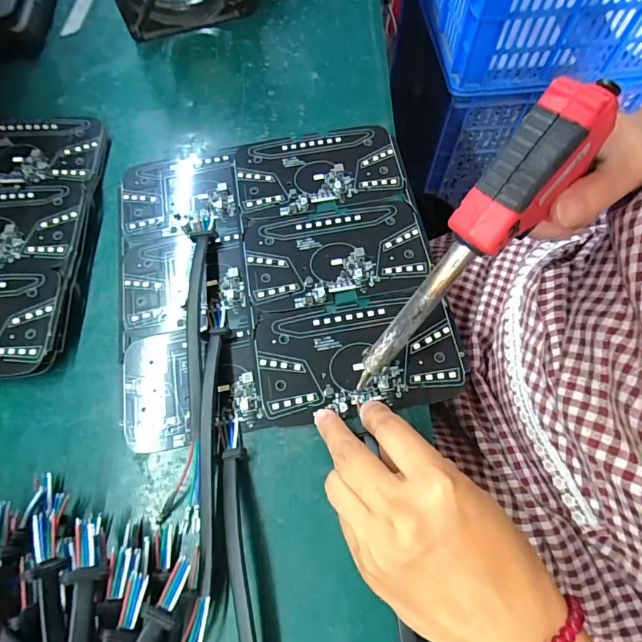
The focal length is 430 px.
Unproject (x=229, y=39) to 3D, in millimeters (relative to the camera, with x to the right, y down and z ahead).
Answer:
(-89, -275, 420)

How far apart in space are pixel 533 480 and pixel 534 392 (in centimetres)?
7.0

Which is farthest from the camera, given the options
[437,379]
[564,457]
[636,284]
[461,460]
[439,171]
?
[439,171]

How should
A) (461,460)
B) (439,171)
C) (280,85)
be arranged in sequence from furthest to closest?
(439,171)
(280,85)
(461,460)

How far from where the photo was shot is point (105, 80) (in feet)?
1.331

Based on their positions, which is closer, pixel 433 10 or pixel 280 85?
pixel 280 85

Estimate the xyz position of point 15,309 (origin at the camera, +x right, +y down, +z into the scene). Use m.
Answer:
(-0.208, -0.008, 0.294)

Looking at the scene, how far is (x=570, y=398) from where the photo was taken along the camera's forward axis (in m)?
0.283

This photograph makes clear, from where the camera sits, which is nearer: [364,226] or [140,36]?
[364,226]

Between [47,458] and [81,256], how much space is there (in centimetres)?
14.6

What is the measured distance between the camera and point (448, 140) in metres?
0.893

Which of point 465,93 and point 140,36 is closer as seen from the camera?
point 140,36

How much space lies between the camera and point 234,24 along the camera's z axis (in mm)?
427

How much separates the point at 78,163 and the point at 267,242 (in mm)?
179

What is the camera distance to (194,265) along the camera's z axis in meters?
0.318

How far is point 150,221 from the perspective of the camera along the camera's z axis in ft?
1.104

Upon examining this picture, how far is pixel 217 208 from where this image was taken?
0.338 meters

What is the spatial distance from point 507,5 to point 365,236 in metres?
0.602

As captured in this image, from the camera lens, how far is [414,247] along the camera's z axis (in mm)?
316

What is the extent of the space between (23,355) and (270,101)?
0.928 feet

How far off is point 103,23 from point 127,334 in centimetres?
35.0

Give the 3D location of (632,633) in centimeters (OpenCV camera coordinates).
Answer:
(22.2, 22.3, 30.8)

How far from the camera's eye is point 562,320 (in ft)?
1.065
